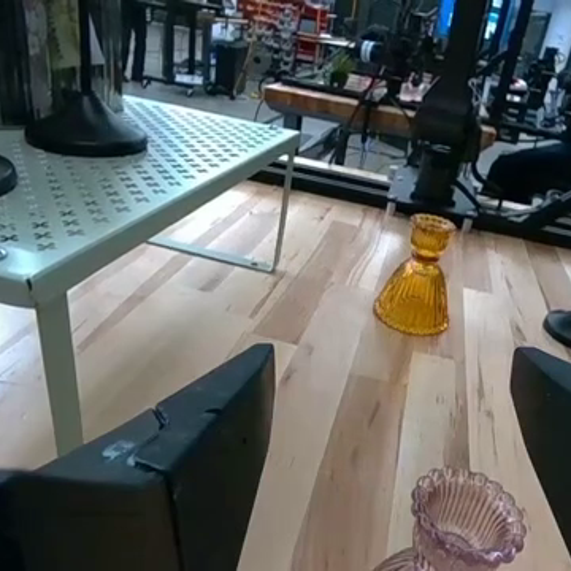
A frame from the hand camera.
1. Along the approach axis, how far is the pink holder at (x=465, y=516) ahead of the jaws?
It's 5.1 centimeters.
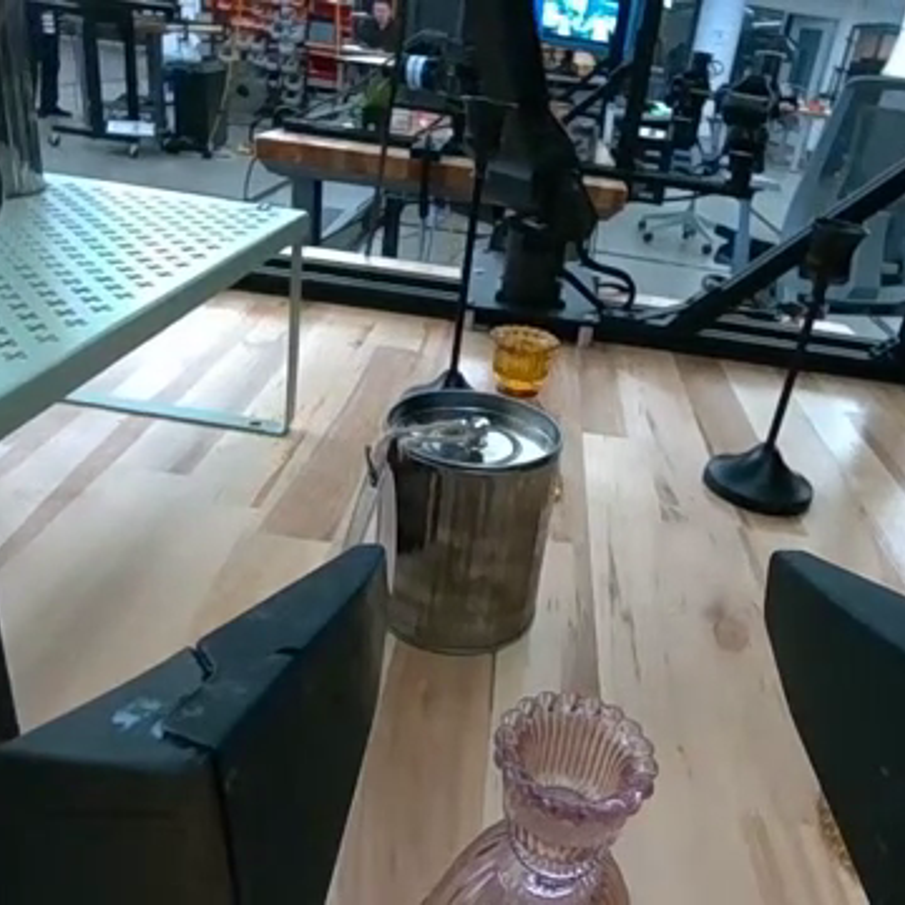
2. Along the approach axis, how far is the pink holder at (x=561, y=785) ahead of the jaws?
It's 6.7 centimeters.
